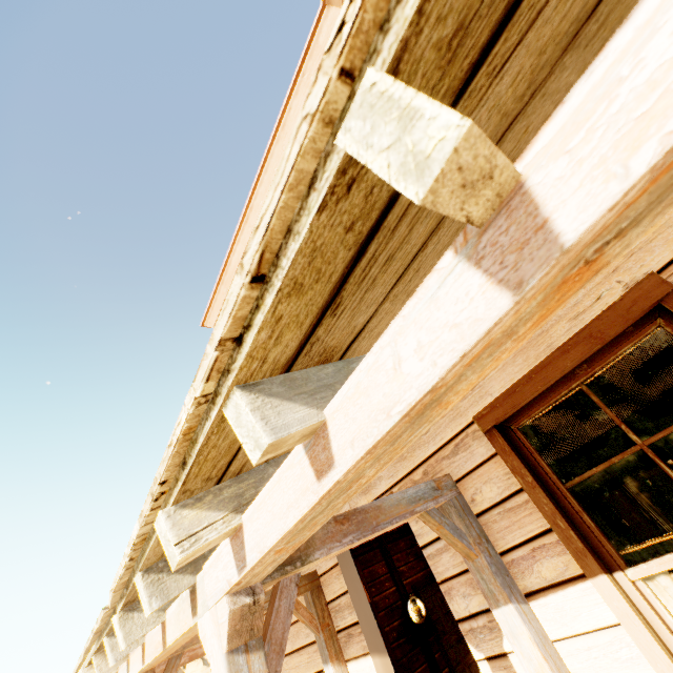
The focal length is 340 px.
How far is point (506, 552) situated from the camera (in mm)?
2398

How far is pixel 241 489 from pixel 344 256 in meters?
1.11

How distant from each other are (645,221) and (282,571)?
192cm

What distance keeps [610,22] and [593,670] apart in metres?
3.04

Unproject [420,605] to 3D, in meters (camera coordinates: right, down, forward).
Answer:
(1.74, 5.58, 6.99)

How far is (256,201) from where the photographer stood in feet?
17.1

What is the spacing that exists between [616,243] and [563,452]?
92.1 inches

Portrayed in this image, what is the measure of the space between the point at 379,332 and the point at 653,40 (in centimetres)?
88

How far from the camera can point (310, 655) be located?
4055 millimetres

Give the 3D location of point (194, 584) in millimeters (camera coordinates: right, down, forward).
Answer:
(-725, 1260, 1712)

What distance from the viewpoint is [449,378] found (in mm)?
675

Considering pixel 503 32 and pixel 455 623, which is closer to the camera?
pixel 503 32

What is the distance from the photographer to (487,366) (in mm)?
712

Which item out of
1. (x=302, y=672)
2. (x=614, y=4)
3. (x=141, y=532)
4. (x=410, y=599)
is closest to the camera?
(x=614, y=4)

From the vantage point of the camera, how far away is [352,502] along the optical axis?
3691mm

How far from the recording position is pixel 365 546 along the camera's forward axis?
292 inches

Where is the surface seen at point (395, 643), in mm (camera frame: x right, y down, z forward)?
(1136, 5861, 6434)

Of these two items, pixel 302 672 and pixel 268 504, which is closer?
pixel 268 504

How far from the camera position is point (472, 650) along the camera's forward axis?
2.53 metres

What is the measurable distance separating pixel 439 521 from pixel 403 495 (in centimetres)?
34

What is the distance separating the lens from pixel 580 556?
6.68 ft

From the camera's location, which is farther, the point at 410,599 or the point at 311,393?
the point at 410,599

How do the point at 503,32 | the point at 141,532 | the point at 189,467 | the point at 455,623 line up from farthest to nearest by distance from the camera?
the point at 455,623, the point at 141,532, the point at 189,467, the point at 503,32
